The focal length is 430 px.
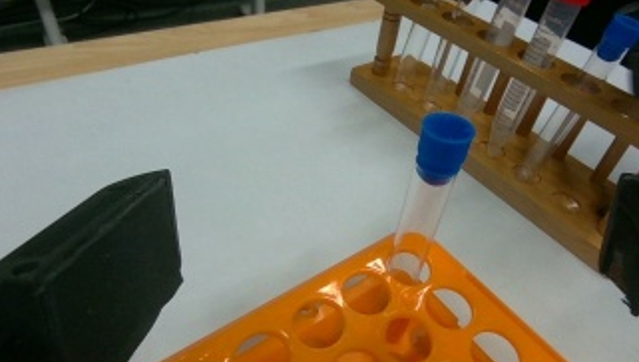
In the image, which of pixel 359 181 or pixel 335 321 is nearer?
pixel 335 321

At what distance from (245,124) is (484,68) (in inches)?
6.60

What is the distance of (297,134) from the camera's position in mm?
311

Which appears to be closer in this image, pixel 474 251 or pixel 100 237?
pixel 100 237

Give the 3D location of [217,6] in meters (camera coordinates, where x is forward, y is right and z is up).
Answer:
(1.926, -0.448, 0.774)

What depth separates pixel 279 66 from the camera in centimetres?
37.8

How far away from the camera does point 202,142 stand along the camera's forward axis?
0.969 ft

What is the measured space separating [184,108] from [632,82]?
27.7cm

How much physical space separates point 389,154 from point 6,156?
24.0 centimetres

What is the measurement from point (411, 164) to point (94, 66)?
29.1 cm

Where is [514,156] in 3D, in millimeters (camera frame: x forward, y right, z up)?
(290, 135, 17)

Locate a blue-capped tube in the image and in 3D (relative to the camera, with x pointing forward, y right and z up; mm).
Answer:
(430, 193), at (139, 37, -4)

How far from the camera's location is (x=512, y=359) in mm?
199

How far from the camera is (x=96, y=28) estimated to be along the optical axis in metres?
1.663

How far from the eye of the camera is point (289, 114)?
0.328 metres

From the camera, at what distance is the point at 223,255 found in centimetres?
23.0

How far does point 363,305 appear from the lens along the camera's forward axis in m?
0.164

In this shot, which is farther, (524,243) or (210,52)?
(210,52)
